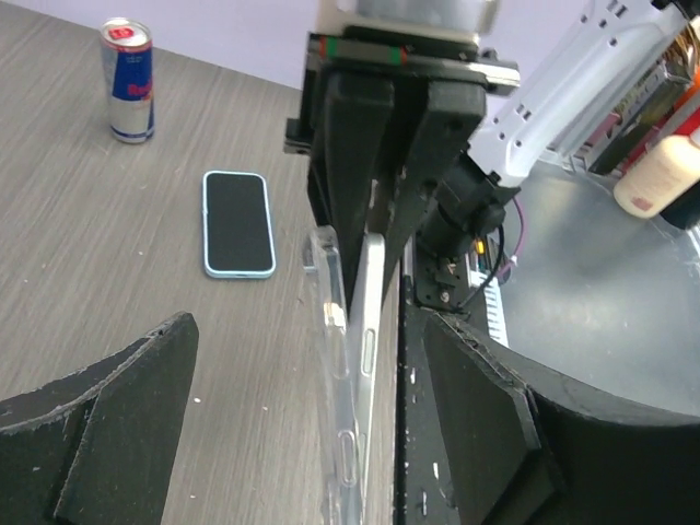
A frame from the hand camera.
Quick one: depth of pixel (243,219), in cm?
It's roughly 54.6 centimeters from the lens.

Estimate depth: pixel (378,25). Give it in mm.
Approximately 166 millimeters.

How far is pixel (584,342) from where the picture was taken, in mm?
599 millimeters, roughly.

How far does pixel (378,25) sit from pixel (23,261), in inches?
Roughly 17.5 inches in a straight line.

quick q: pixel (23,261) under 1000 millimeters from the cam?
Yes.

